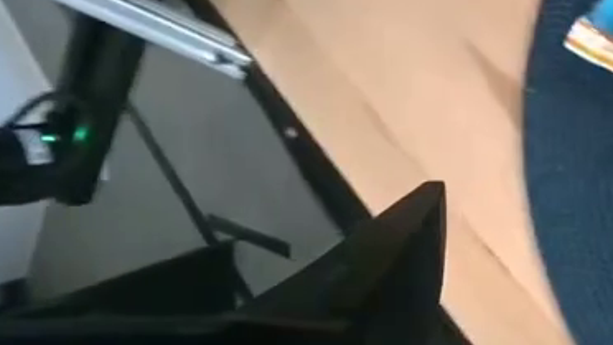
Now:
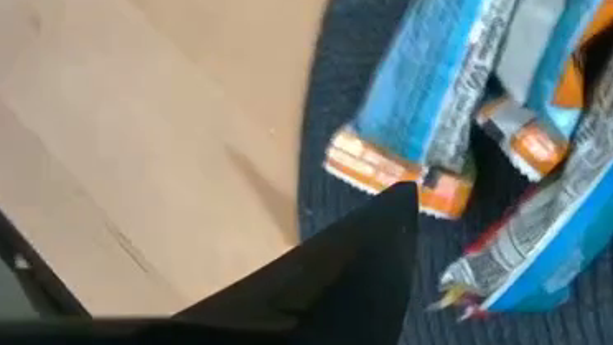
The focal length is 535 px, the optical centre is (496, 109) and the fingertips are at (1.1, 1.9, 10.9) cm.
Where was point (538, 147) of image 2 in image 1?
out of view
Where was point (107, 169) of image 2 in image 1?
[369, 61]
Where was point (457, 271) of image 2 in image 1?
out of view
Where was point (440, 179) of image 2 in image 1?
out of view
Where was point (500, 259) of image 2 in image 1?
out of view
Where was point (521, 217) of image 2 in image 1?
out of view
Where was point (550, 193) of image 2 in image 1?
out of view
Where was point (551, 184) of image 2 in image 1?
out of view
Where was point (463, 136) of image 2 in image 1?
out of view
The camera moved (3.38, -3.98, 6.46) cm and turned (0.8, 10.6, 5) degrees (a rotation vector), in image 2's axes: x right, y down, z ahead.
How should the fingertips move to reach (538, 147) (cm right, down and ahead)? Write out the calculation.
Match in image 1: out of view, so can't triangulate
Depth: about 12.3 cm
Right of the camera = (x - centre x) * depth / focal length = (538 - 496) * 12.3 / 535 = 1.0 cm
Down from the camera = (y - centre y) * depth / focal length = (147 - 109) * 12.3 / 535 = 0.9 cm
Offset = (right, down, depth) - fingertips = (1.0, 0.9, 12.3) - (1.1, 1.9, 10.9) = (-0.1, -1.0, 1.4) cm
Between the fingers? no
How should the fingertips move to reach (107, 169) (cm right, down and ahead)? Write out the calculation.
Match in image 1: (369, 61)
Lens distortion: small
Corrected for the turn = (369, 61) rotated by (-0.8, -10.6, -5) degrees = (255, 82)
Shift in x = 255 - 107 = 148 px
Pixels from centre = 255 - 496 = -241 px
Depth = (focal length * move right - pixels from centre * move ahead) / shift = (535 * 3.38 - (-241) * 6.46) / 148 = (1808.3 - (-1556.86)) / 148 = 3365.16 / 148 = 22.7 cm
Right of the camera: about -16.7 cm
Down from the camera: about 2.6 cm
Offset = (right, down, depth) - fingertips = (-16.7, 2.6, 22.7) - (1.1, 1.9, 10.9) = (-17.8, 0.7, 11.8) cm
Between the fingers? no
